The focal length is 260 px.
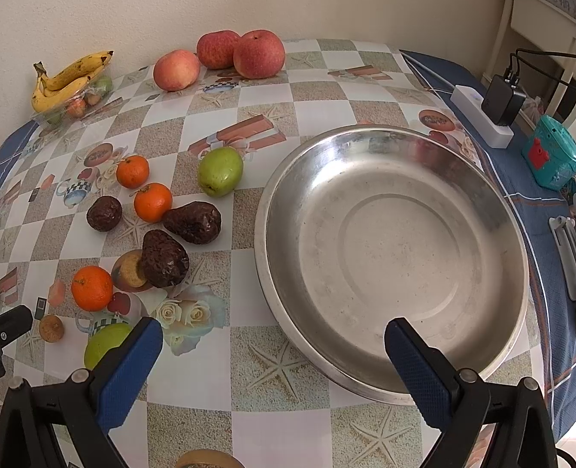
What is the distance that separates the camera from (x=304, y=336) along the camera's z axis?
0.137m

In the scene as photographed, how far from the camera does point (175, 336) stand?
16.7cm

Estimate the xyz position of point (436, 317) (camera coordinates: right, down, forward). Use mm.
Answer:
(113, 61, 169)

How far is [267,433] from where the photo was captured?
134 millimetres

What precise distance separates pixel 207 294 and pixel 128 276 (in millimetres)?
63

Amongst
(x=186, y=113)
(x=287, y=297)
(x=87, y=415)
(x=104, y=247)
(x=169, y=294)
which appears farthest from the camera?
(x=186, y=113)

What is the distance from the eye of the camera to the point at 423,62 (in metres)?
0.379

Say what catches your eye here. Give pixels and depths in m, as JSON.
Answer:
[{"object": "steel bowl", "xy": [495, 223], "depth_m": 0.186}, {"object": "table", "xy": [315, 433], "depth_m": 0.133}]

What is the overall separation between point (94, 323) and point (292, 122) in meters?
0.273

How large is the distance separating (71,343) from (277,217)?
0.211 metres

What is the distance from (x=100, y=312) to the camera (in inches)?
6.86

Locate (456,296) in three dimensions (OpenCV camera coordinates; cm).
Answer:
(13.5, 4.8, 17.6)

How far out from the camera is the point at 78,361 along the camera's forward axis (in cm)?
15.0

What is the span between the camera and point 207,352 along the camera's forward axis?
0.162m

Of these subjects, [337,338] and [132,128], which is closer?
[337,338]

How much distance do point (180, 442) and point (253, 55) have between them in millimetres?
412

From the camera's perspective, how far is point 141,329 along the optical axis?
8.6 cm

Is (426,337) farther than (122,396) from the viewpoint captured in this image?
Yes
